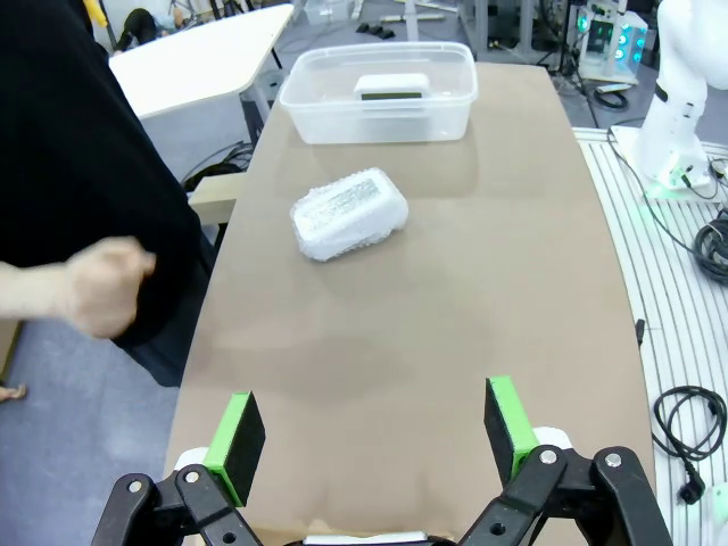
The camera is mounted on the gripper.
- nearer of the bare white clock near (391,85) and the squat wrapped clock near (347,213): squat wrapped clock
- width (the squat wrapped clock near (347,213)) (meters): 0.100
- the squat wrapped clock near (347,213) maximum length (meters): 0.152
